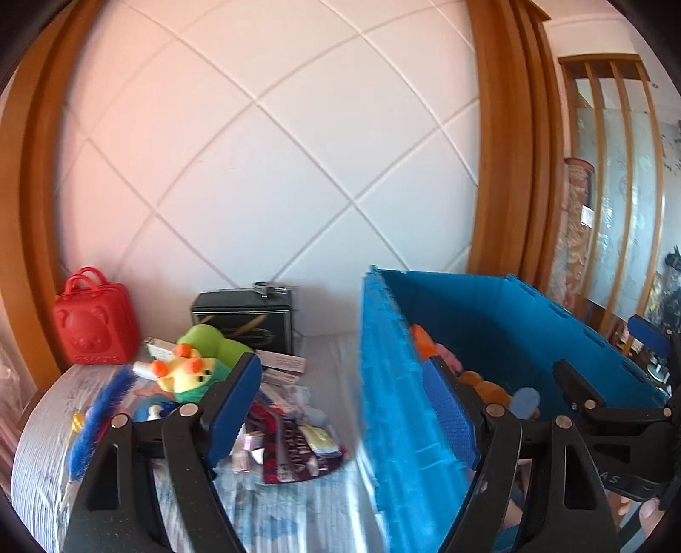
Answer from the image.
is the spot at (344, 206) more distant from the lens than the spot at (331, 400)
yes

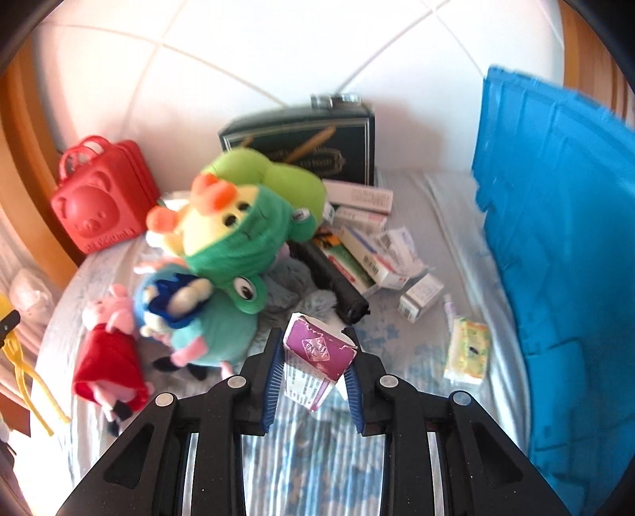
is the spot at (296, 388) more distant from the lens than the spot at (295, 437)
no

